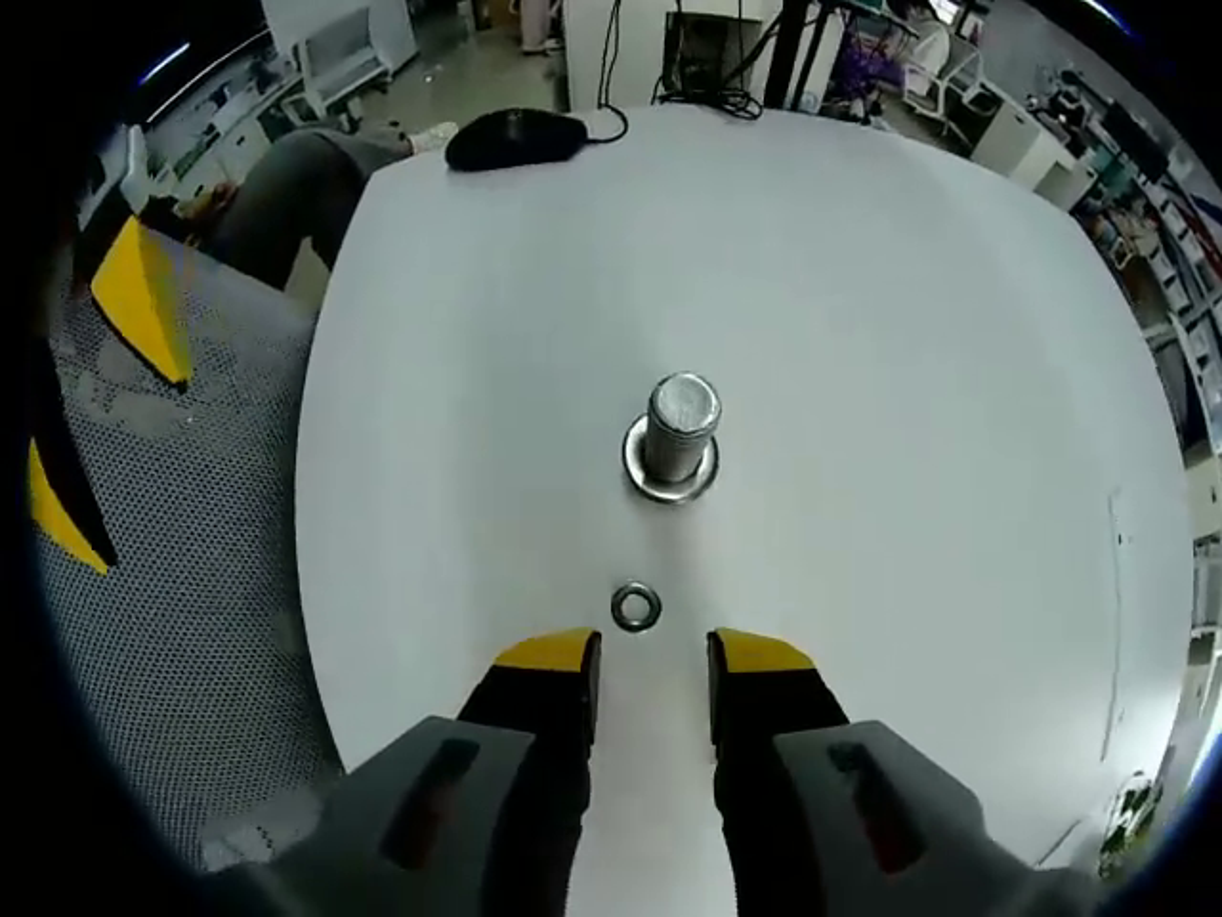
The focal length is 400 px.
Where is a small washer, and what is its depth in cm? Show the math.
Position in the image: (625, 591)
Edge pixels: (611, 606), (661, 606)
Span in the image = 661 − 611 = 50 px
Actual span ≈ 2.0 cm
Depth = focal length × actual span / span in the image = 400 × 2.0 / 50 = 16.0 cm
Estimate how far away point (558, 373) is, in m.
0.18
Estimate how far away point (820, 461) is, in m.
0.17
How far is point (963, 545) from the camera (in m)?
0.16
